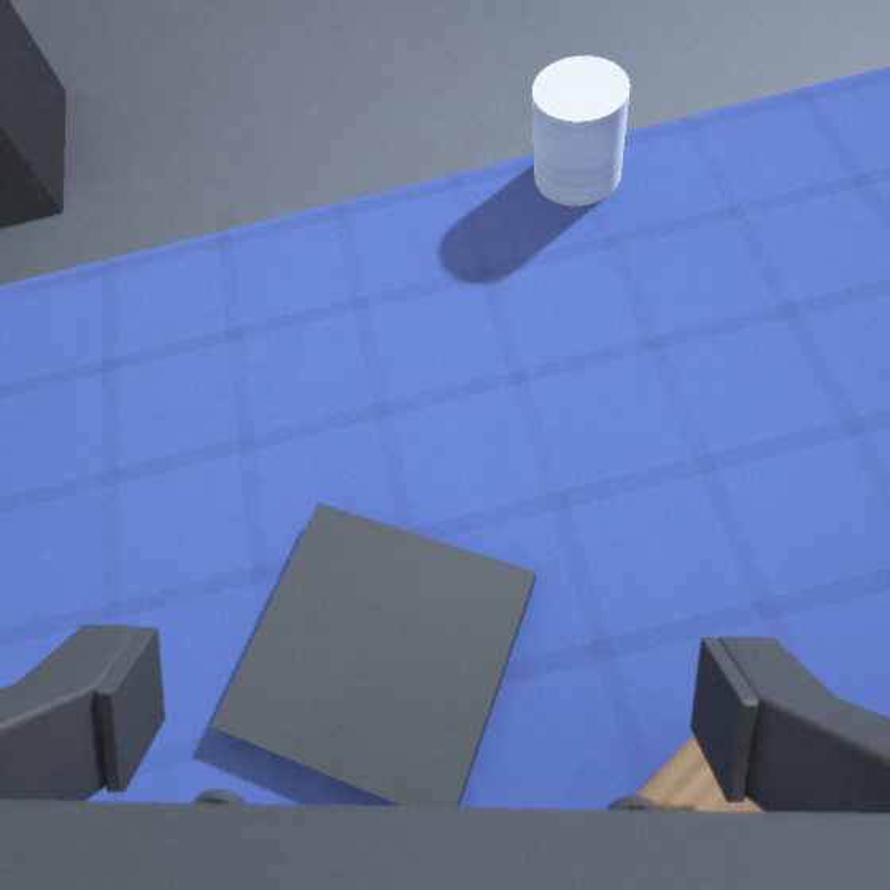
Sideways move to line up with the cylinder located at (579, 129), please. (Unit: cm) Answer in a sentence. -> In the left-right direction, the cylinder located at (579, 129) is displaced from the claw by 3.9 centimetres to the right.
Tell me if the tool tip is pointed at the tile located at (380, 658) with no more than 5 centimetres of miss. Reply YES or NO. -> YES
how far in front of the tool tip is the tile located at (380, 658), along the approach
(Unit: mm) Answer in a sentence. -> The tile located at (380, 658) lies ahead of the gripper tips, along the gripper axis, by 55 millimetres.
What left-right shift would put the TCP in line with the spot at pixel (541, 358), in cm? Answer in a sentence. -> The arm's lateral step to align the jaws with the spot at pixel (541, 358) is 2.9 centimetres to the right.
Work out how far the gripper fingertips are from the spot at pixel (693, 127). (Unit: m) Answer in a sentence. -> The distance from the fingertips to the spot at pixel (693, 127) is 0.205 metres.
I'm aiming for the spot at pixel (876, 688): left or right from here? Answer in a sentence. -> To center on the spot at pixel (876, 688), the arm must translate right.
